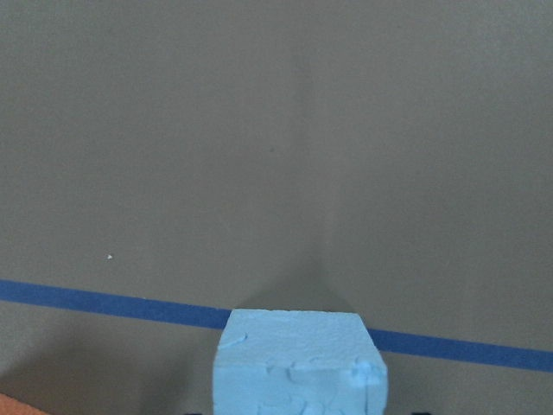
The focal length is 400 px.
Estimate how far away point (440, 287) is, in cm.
18.5
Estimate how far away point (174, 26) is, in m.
0.178
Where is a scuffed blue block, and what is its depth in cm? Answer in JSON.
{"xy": [285, 362], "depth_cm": 13.2}
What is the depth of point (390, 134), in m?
0.181
